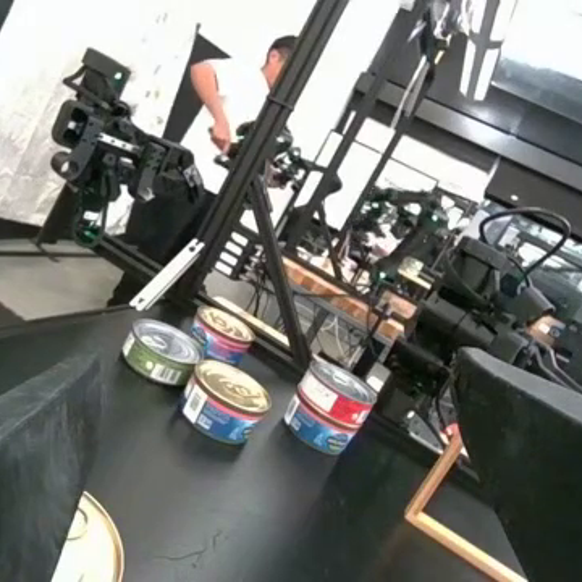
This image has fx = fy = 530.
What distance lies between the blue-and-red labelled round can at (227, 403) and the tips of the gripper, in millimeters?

406 millimeters

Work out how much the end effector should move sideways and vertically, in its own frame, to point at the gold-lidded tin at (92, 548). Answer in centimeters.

7.1 centimeters to the left, 12.3 centimeters down

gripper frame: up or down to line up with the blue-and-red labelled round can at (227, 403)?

down

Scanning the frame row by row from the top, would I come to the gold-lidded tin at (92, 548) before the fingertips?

no

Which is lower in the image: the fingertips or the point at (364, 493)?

the point at (364, 493)

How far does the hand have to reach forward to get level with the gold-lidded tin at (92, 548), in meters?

0.070 meters

